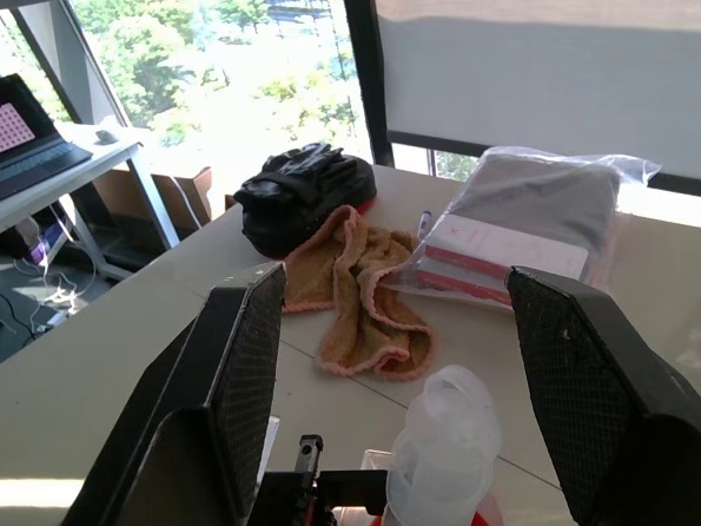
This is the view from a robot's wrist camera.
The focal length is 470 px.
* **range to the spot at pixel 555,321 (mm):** 79
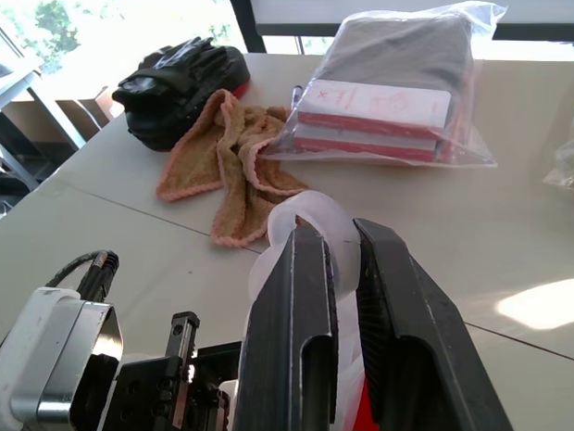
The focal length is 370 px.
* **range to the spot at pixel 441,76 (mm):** 430
